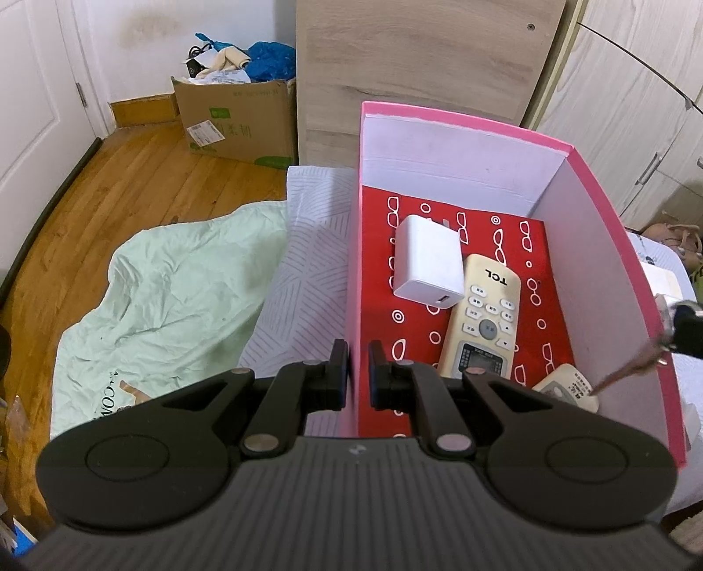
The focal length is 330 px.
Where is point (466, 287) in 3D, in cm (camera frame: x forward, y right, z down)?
(23.9, 8.5, 1.2)

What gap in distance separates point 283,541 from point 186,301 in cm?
63.6

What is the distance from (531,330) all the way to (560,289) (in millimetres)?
57

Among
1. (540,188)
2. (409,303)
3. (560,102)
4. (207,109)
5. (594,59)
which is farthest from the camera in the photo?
(207,109)

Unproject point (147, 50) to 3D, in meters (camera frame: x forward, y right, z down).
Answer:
(0.736, -0.684, -0.733)

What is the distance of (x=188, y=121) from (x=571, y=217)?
0.890 meters

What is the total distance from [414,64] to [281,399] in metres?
0.583

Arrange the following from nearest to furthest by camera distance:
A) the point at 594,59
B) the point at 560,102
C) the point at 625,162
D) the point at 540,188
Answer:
the point at 540,188 < the point at 594,59 < the point at 560,102 < the point at 625,162

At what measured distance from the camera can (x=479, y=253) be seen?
27.3 centimetres

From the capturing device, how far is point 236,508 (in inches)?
1.60

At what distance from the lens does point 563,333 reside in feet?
0.811

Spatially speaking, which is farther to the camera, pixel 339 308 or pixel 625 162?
pixel 625 162

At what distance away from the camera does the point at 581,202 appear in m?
0.236

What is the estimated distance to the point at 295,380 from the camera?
0.284 ft

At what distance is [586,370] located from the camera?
8.38 inches

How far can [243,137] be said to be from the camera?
75.8cm

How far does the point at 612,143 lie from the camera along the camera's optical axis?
19.37 inches

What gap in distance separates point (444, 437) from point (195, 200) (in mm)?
858

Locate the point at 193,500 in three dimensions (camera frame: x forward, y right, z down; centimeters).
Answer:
(4.1, -2.7, 3.9)

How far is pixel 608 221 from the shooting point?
7.95 inches

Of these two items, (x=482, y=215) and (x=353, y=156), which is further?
(x=353, y=156)

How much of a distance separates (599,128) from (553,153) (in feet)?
1.387

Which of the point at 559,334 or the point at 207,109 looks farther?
the point at 207,109
